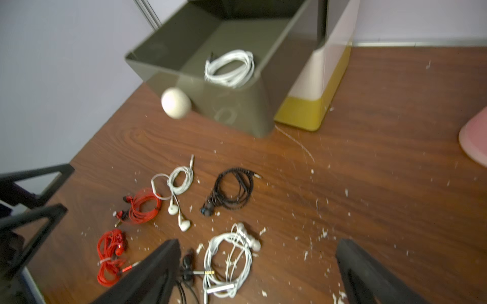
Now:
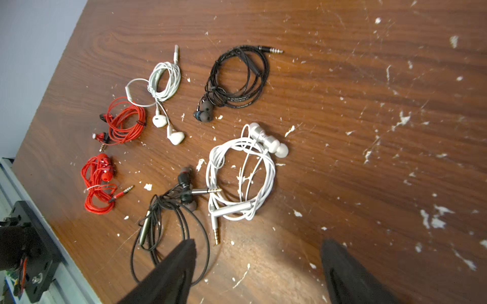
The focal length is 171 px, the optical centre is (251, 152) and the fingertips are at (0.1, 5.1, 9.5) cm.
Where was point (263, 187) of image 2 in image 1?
[243, 272]
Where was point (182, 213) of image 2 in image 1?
[183, 289]
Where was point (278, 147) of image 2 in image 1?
[254, 243]
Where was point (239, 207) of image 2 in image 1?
[226, 287]
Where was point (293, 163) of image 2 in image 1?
[263, 255]
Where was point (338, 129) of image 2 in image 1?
[290, 234]
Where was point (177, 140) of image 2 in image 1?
[185, 228]
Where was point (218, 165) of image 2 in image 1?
[213, 252]
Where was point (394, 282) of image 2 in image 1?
out of view
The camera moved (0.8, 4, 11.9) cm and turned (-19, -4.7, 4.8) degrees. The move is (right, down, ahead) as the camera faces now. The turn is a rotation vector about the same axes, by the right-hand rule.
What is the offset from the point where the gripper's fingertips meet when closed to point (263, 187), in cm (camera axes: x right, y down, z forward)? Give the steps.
Match in image 1: (243, 272)
Lens distortion: small, but non-square pixels can throw off triangulation
Depth: about 15.5 cm
Right of the camera: about 1.1 cm
Down from the camera: about 2.9 cm
From the fingertips = (right, down, depth) - fingertips = (1.1, 2.9, 15.5) - (0.1, 5.1, 9.5) = (1.0, -2.2, 6.0) cm
Between the fingers? no
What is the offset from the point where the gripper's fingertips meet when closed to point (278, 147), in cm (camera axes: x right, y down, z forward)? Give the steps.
Match in image 1: (254, 243)
Lens distortion: small, but non-square pixels can throw off triangulation
Depth: about 15.8 cm
Right of the camera = (x - centre x) * depth / focal length = (278 - 251) * 15.8 / 171 = 2.5 cm
Down from the camera = (y - centre y) * depth / focal length = (147 - 152) * 15.8 / 171 = -0.5 cm
From the fingertips = (right, down, depth) - fingertips = (2.5, -0.5, 15.8) - (0.1, 5.1, 9.5) = (2.4, -5.6, 6.3) cm
Between the fingers? no
